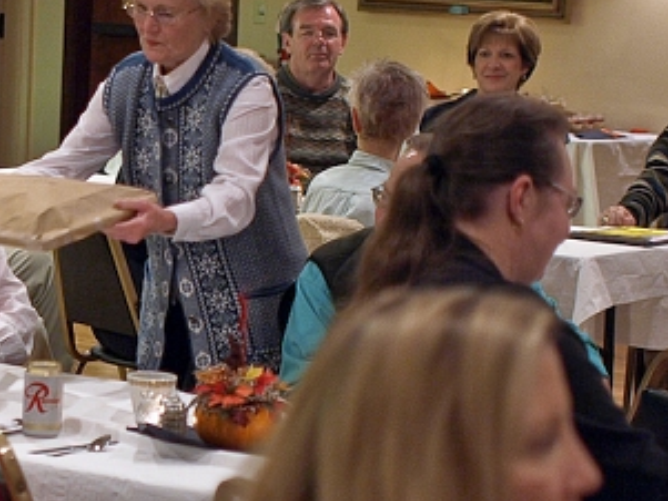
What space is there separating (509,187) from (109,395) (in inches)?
47.7

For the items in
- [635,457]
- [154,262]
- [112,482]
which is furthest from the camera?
[154,262]

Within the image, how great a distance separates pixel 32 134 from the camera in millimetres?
11326

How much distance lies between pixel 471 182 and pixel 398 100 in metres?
2.73

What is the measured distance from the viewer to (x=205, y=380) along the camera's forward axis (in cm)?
321

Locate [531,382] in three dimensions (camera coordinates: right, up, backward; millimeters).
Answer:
(135, -90, -1393)

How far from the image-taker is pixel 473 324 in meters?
1.40

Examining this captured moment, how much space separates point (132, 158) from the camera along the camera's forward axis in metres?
4.22

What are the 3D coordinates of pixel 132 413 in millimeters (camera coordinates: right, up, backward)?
(-346, -280, -3430)

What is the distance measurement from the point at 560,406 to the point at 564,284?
4.13 meters

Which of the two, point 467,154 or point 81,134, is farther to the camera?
point 81,134

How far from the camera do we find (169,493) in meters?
2.99

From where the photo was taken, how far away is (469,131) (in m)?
2.58

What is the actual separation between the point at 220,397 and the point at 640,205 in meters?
2.79

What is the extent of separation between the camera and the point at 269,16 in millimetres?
10335

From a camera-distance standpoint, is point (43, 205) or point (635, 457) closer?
point (635, 457)

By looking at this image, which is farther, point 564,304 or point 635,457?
point 564,304

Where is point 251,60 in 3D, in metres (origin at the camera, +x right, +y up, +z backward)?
(-0.17, 0.39, -4.12)

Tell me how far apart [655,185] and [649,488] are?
10.9ft

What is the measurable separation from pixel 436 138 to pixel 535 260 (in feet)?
0.67

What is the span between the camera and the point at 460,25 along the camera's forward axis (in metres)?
9.86

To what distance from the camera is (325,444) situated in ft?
4.59

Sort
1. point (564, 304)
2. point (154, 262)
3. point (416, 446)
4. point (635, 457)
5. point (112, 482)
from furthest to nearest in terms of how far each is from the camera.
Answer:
point (564, 304) > point (154, 262) > point (112, 482) > point (635, 457) > point (416, 446)
